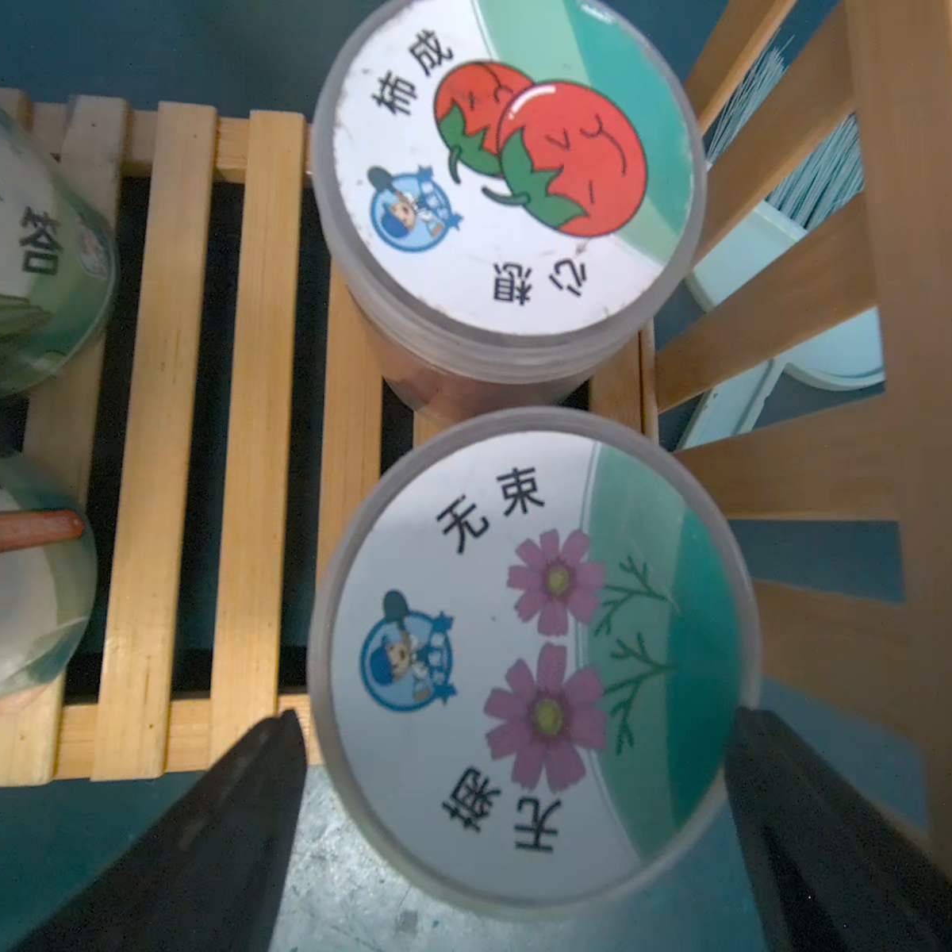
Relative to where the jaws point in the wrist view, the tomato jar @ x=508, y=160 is 8.8 cm up.
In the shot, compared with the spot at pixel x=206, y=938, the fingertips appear higher.
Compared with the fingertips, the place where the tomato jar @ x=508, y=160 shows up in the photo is higher.
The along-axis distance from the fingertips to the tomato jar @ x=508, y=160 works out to 6.1 cm.
